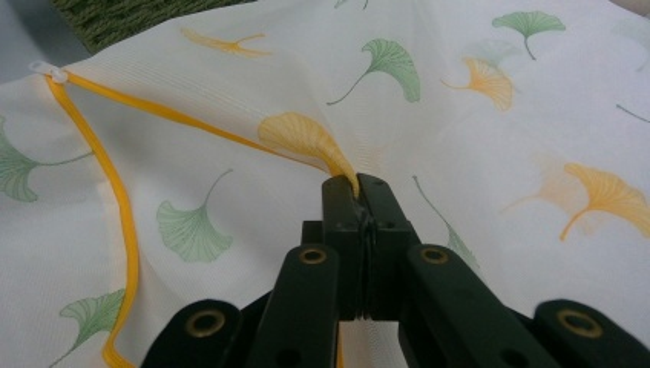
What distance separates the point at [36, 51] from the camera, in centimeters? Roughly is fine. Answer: 29
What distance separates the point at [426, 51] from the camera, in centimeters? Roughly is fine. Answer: 27
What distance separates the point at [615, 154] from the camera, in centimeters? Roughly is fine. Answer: 22
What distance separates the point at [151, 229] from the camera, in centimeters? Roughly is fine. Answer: 20
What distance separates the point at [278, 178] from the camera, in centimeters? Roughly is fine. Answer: 21
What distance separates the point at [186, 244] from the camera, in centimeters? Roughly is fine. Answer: 20
